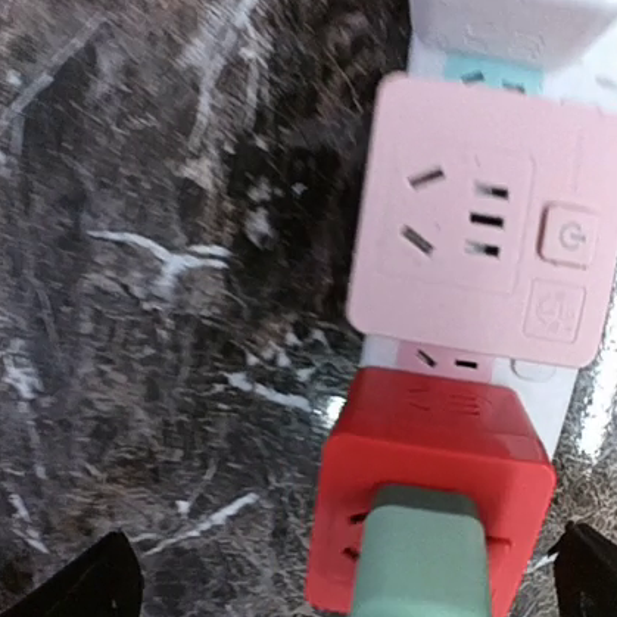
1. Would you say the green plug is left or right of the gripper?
Right
